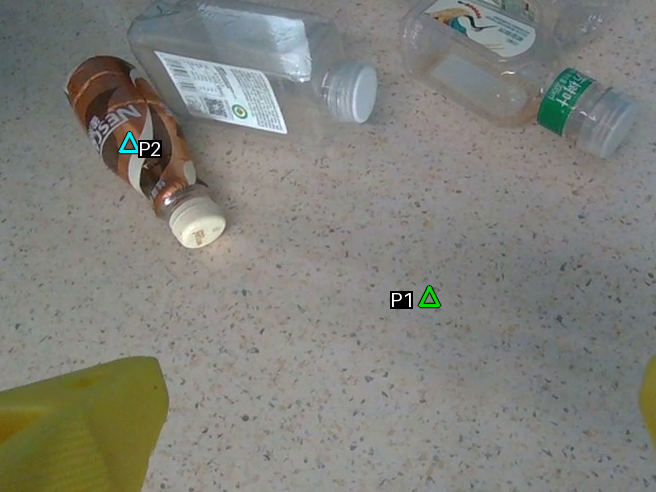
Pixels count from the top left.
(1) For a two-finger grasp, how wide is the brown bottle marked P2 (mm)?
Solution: approx. 51 millimeters
